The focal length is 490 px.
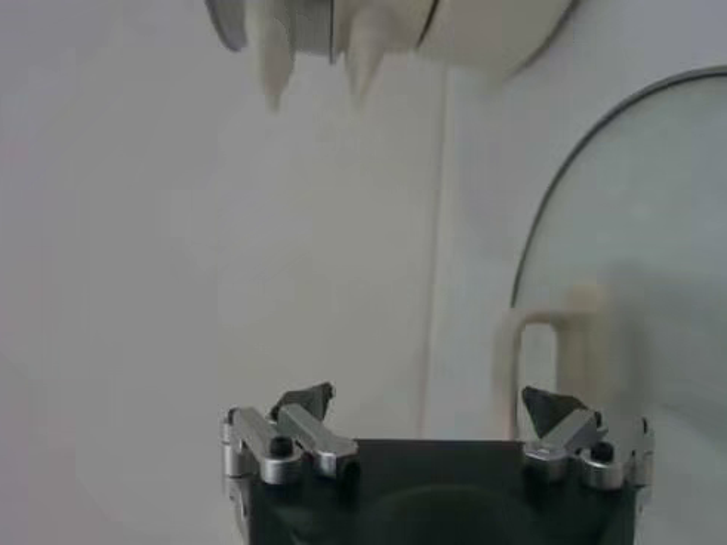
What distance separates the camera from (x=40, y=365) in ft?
1.997

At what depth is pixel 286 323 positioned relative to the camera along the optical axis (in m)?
0.617

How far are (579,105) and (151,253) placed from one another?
50.5 cm

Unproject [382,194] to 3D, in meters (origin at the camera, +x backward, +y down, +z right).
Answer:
(-0.609, -0.096, 0.025)

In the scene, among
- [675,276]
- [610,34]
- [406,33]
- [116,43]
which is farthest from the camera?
[116,43]

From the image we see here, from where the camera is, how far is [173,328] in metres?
0.612

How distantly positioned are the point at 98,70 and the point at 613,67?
0.565 meters

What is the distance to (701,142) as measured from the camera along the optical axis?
0.612 ft

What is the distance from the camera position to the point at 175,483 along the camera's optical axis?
0.628 metres

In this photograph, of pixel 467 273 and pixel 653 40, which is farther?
pixel 467 273

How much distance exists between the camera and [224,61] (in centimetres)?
59.0

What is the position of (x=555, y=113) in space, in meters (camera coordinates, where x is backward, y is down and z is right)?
(-0.305, -0.103, 0.125)

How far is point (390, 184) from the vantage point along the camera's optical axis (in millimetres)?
608

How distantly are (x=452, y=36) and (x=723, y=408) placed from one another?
257mm

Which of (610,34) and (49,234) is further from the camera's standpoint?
(49,234)

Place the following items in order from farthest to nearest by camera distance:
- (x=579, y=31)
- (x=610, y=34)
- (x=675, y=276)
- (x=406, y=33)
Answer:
(x=406, y=33) → (x=579, y=31) → (x=610, y=34) → (x=675, y=276)

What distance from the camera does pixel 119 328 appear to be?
0.609 metres

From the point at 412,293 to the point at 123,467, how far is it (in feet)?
1.361

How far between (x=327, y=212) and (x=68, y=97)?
31.9 cm

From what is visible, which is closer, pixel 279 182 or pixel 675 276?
pixel 675 276

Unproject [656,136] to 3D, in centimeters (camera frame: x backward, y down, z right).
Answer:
(-21.2, -6.3, 13.5)

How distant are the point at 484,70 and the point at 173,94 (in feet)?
1.302

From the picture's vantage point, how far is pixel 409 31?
1.002 feet
